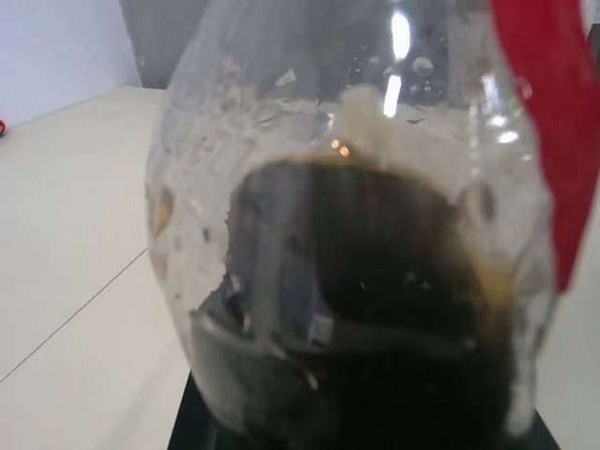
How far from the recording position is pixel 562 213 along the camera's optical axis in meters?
0.160

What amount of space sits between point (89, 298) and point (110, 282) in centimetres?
1.7

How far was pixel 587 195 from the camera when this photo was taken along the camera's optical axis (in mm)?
163

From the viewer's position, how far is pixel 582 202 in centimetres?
16.2

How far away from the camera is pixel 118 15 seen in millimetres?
662

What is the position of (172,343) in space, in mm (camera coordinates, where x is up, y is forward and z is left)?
(-66, 208, 71)

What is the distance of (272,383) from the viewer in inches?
2.67

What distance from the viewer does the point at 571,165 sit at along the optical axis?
6.44 inches

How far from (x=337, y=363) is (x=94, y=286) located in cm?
23.6

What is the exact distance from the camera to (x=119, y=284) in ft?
0.822

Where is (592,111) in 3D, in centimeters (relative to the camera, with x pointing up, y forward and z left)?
(5.2, 16.5, -13.2)

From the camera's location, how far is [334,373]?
0.065 meters

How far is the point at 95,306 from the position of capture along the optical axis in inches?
9.27

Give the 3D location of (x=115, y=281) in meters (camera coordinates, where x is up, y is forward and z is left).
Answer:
(-0.038, 0.252, 0.126)
